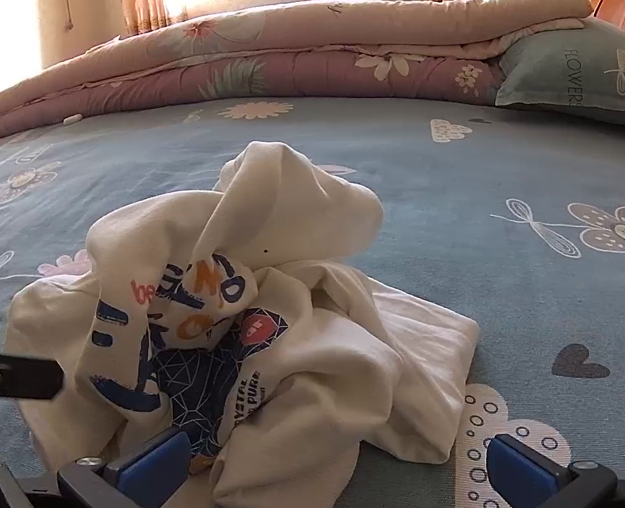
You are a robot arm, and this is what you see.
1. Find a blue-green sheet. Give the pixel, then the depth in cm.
(x=572, y=299), 33.2 centimetres
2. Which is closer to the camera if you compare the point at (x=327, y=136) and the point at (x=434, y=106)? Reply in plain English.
Looks like the point at (x=327, y=136).
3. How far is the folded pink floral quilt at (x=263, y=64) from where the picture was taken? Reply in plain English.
Estimated at 101.1 centimetres.
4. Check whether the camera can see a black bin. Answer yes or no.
no
